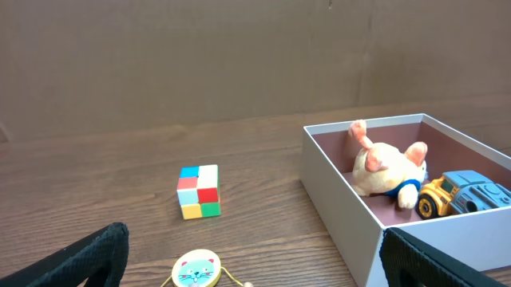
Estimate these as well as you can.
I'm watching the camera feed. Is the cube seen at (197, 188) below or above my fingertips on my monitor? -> above
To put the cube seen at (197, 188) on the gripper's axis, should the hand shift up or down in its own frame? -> down
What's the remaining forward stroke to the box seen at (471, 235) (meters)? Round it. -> 0.09 metres
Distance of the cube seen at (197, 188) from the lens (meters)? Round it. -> 0.31 metres
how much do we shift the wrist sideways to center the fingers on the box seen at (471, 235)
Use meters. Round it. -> right 0.19 metres
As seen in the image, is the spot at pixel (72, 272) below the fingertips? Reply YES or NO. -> YES
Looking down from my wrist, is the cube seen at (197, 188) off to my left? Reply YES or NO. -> YES
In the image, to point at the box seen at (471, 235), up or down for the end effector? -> down
